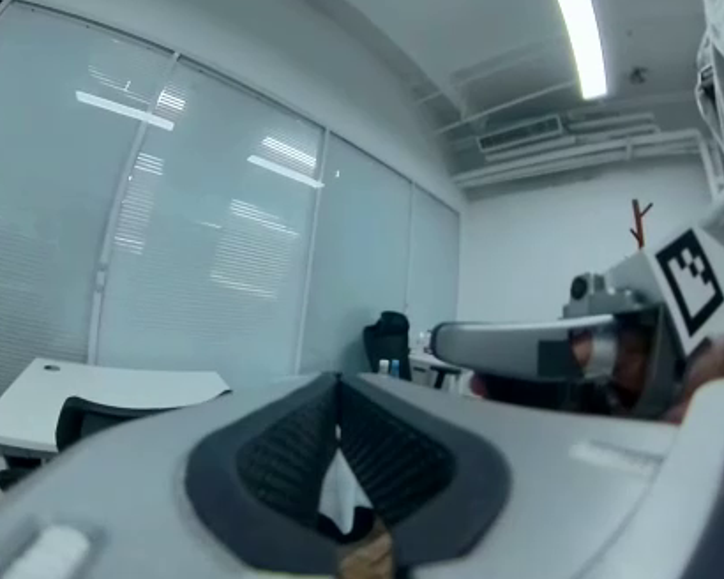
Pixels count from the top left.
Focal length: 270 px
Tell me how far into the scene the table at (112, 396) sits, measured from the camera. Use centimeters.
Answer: About 69.7 centimeters from the camera.
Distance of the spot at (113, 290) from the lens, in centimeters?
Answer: That's 93.2 centimeters.
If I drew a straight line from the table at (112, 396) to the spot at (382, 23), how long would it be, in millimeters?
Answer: About 3050 millimeters.
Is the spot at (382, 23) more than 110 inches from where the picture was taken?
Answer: No.
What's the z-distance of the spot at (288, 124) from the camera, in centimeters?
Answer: Depth: 154.3 centimeters.
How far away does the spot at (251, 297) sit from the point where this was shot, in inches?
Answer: The depth is 57.7 inches.
